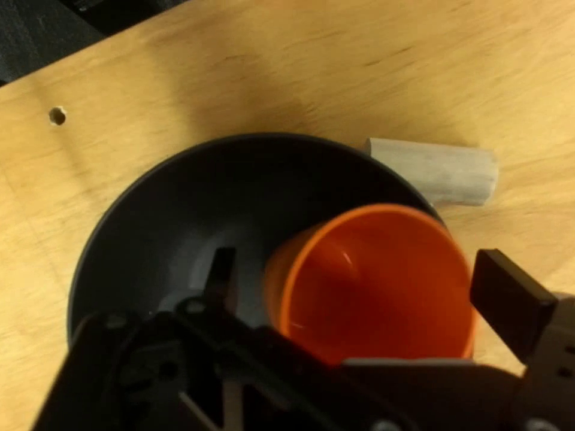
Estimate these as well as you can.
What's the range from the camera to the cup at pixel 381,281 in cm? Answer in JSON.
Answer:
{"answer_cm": 22.4}
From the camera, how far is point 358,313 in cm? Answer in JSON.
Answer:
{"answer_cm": 23.4}
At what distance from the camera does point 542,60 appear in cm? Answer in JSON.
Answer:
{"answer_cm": 23.7}
